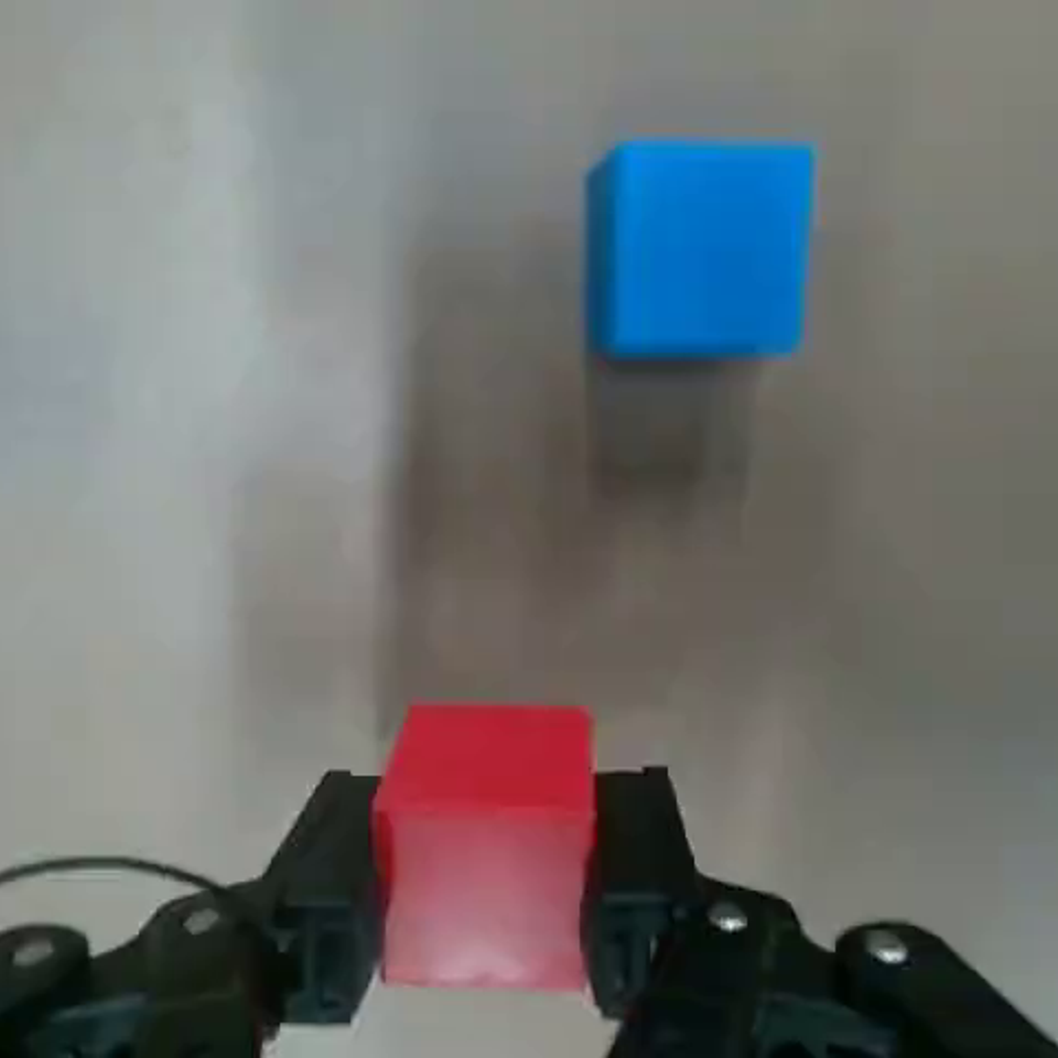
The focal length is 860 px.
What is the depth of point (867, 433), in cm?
20.1
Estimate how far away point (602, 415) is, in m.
0.19
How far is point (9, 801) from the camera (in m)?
0.20
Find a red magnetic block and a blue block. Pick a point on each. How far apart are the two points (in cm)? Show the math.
Red magnetic block: pixel (486, 865), depth ~ 12.2 cm
Blue block: pixel (699, 247), depth ~ 15.1 cm
Offset across the image ~ 10.5 cm
Depth offset = 15.1 - 12.2 = 2.9 cm
Straight-line distance = sqrt(offset across the image**2 + depth offset**2) = sqrt(10.5**2 + 2.9**2) = 10.9 cm
